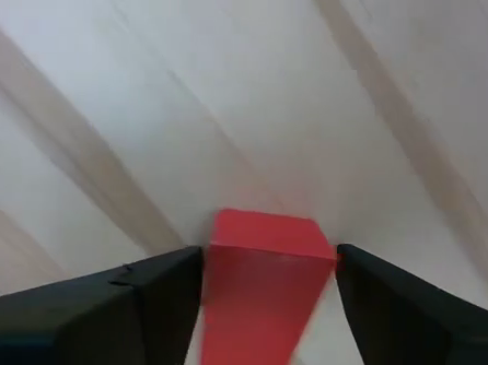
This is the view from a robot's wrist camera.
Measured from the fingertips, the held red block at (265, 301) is 1.5 cm away.
